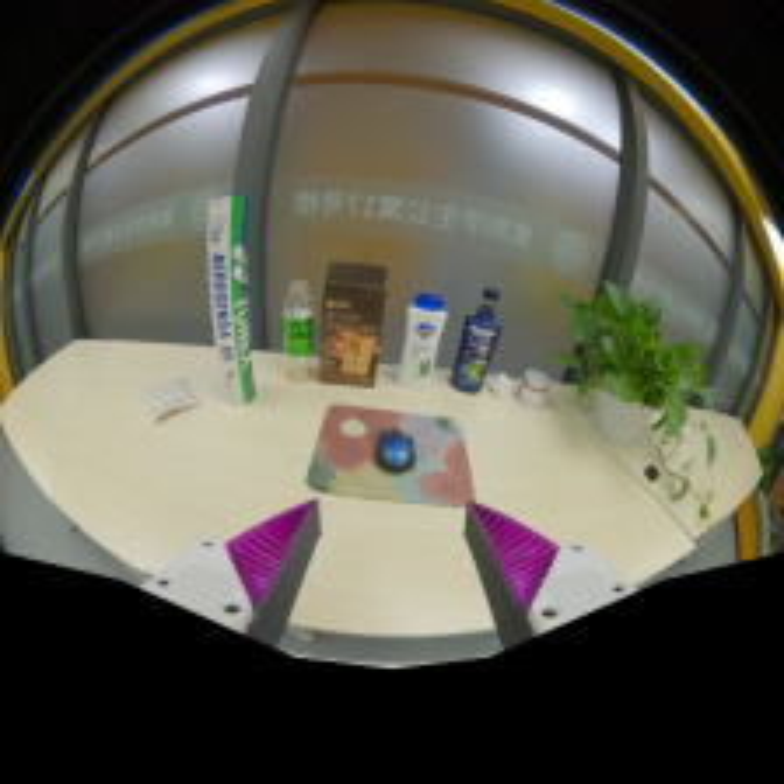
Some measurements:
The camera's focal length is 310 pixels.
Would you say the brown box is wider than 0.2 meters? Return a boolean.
false
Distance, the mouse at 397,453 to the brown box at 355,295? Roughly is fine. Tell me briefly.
0.29 meters
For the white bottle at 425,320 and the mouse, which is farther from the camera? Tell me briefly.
Probably the white bottle.
